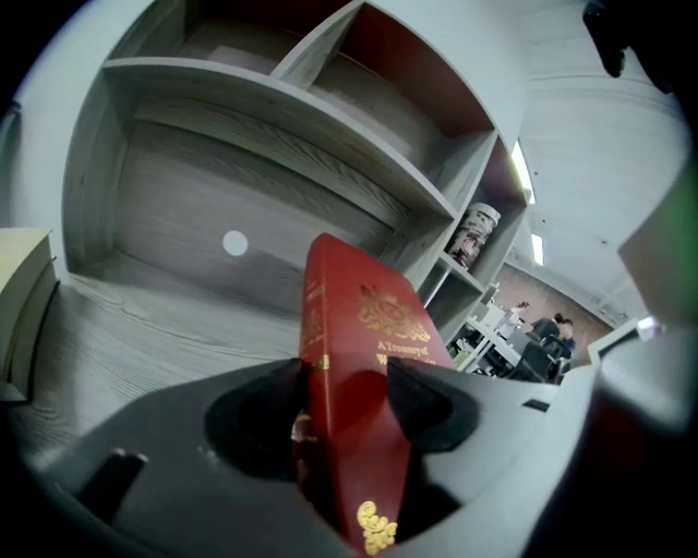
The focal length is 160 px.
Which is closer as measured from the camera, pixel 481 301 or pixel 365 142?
pixel 365 142

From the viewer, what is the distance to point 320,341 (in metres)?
0.099

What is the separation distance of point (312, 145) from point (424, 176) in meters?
0.241

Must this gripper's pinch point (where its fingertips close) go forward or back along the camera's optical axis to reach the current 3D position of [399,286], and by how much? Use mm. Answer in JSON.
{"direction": "forward", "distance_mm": 65}

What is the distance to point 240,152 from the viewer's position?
20.5 centimetres

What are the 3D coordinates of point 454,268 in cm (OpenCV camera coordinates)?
(20.3, -2.0, 28.2)

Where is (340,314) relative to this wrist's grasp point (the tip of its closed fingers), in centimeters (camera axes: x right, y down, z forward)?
(-1.3, -2.9, 0.1)

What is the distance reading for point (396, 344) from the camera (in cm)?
12.0

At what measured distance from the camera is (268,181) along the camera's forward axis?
244mm

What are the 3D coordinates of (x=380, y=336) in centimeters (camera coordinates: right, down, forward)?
(2.4, 4.3, 11.7)

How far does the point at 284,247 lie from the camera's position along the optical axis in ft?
0.999

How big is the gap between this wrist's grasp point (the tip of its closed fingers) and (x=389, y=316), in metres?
0.042

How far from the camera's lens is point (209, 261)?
26.8cm

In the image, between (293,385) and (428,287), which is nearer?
(293,385)

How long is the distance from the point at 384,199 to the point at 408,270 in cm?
14.3

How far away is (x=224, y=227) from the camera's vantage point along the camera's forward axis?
253 millimetres

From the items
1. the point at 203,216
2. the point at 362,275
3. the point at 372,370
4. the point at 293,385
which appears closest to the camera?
the point at 293,385

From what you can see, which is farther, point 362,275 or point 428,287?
point 428,287

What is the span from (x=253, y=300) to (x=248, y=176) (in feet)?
0.800

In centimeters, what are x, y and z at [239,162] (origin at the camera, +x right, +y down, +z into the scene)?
(-18.3, -19.6, 21.4)

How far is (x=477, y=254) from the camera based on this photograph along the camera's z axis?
0.358 meters

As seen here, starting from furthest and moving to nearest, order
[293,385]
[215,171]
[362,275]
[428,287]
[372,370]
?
[428,287] > [215,171] > [362,275] > [372,370] > [293,385]

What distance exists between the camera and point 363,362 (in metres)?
0.101

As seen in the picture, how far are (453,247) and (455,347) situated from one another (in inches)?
125.04

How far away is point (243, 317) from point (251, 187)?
0.770ft

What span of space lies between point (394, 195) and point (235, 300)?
1.243ft

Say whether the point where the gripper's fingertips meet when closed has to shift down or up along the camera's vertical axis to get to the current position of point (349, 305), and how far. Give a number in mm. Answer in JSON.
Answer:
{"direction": "up", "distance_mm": 34}
